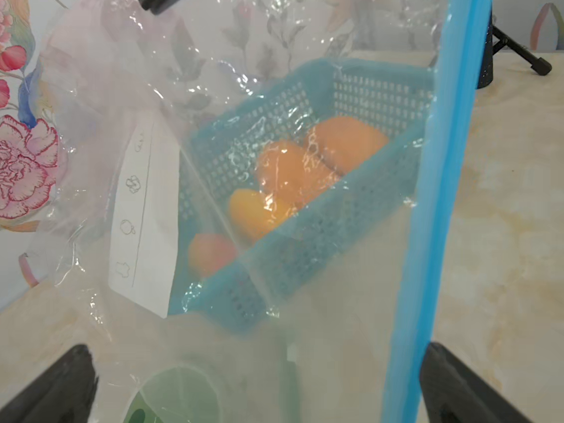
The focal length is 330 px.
> For my depth test, please say which of the spot at [31, 91] and the spot at [497, 257] is the farther object.
spot at [31, 91]
> The spot at [533, 117] — depth? Use m.
0.418
> Which is the more distant of the spot at [51, 114] and the spot at [557, 235]?
spot at [51, 114]
> Please report the distance between the lens and the spot at [527, 280]. Use m.
0.291
> What distance is the spot at [2, 237] from the camera at? Use m.
0.478
